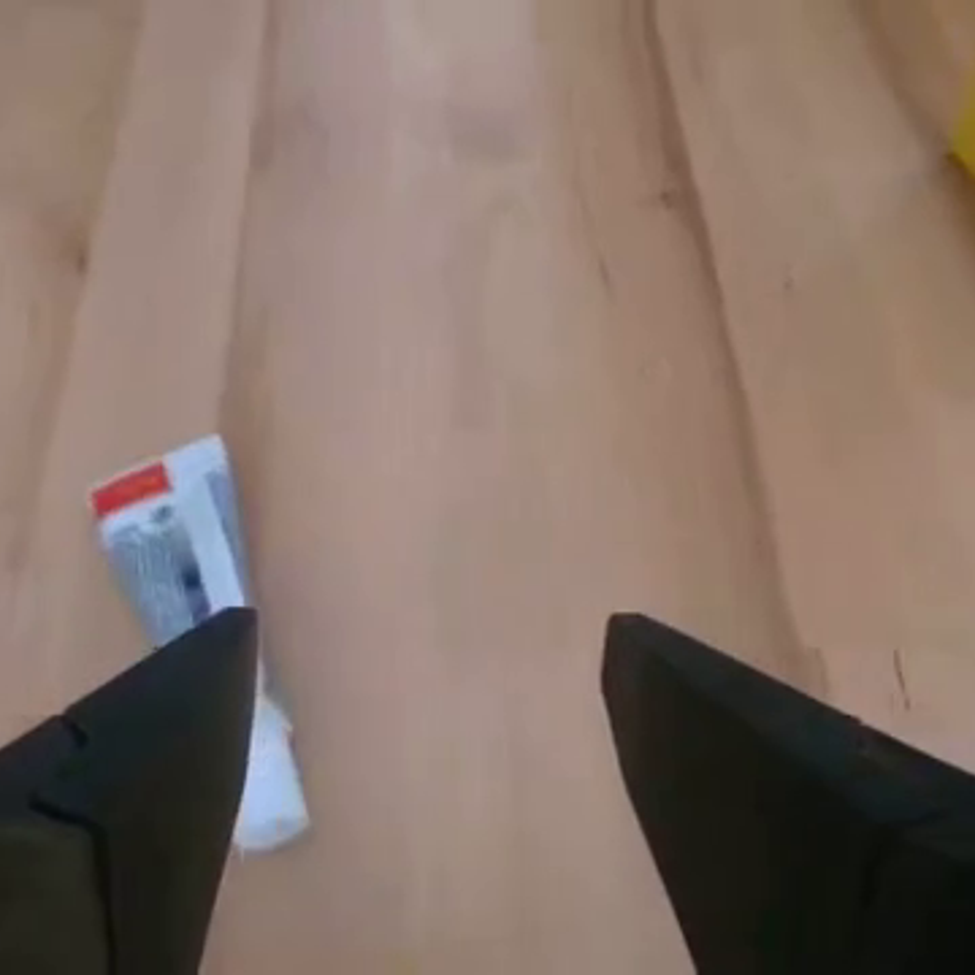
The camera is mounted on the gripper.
* **in-plane offset from the gripper's centerline to the white cap (centimeters; use signs: + is right and up):** [-3, -7]
* **the small white toothpaste tube sideways correction (centimeters; use signs: + is right):** -6
* **depth at the white cap (centimeters):** 19
* **the small white toothpaste tube forward offset from fingertips along the tool axis (centimeters):** 10
